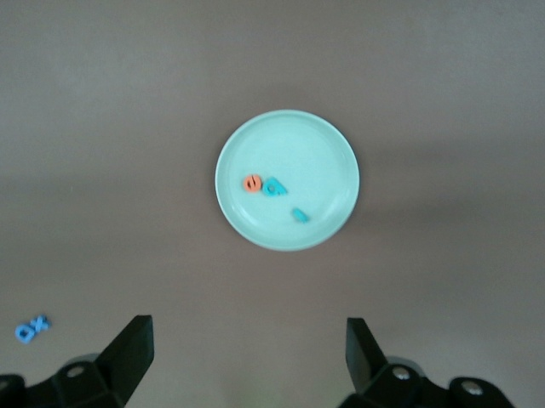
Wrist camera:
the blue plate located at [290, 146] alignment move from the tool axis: Right by 3.6 centimetres; up by 10.7 centimetres.
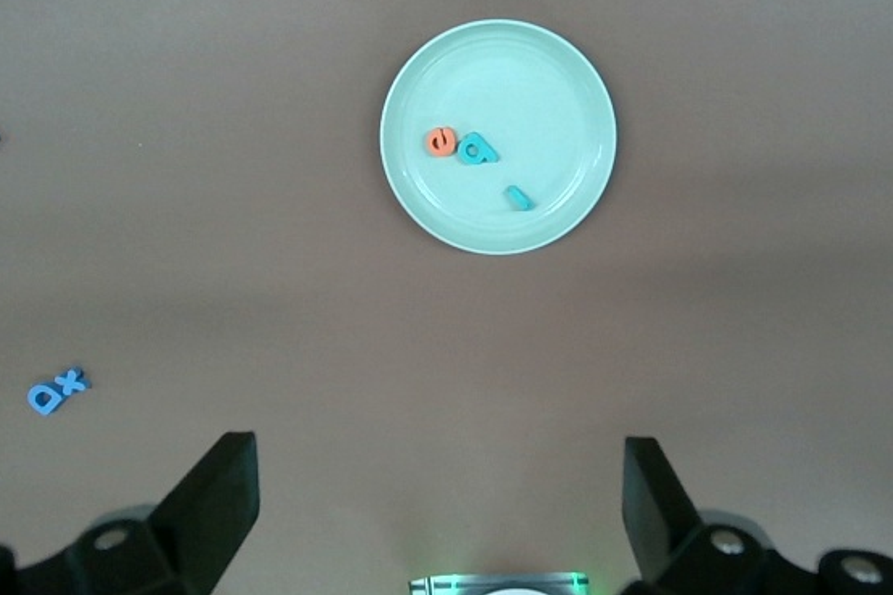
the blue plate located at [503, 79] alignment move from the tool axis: Right by 2.8 centimetres; up by 13.8 centimetres.
